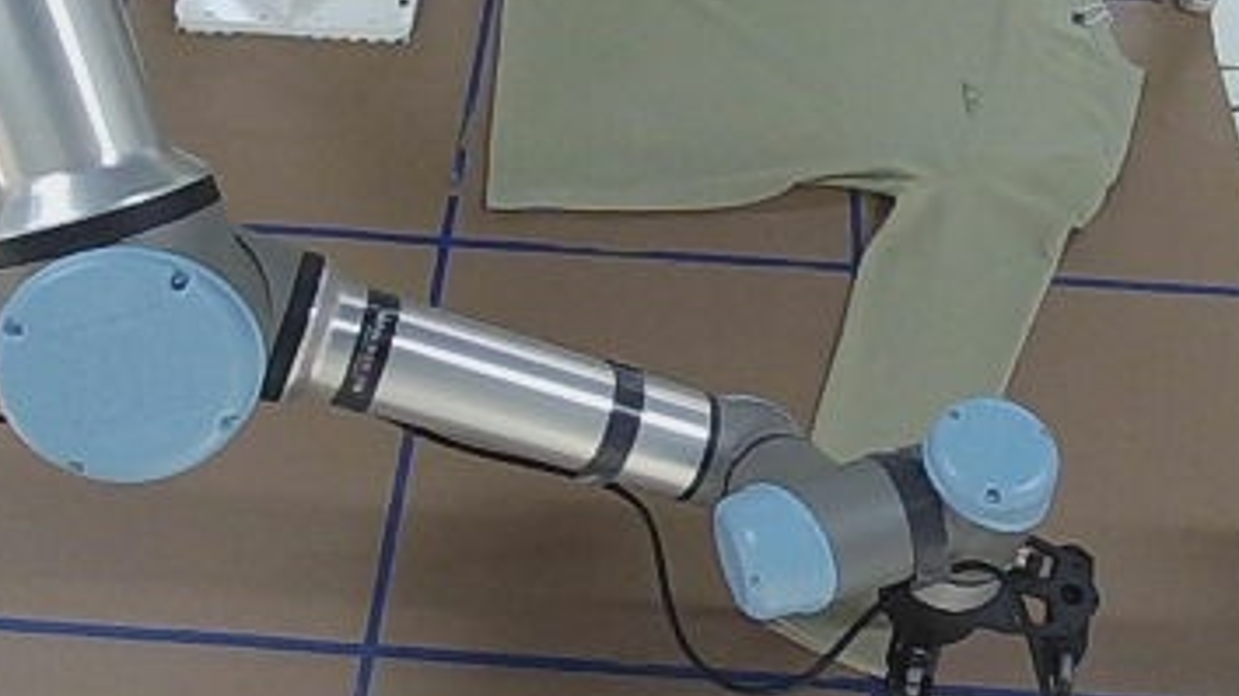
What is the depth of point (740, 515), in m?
0.734
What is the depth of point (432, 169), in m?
1.307
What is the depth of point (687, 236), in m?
1.262
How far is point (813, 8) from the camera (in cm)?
144.3
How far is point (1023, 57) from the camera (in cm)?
139.6
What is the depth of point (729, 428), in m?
0.844
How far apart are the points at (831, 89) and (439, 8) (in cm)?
44.7
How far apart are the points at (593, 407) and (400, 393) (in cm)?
12.0
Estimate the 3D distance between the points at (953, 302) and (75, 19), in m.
0.857
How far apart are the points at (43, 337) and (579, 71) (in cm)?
87.5
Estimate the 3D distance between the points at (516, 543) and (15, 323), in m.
0.565
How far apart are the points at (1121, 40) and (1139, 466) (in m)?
0.532
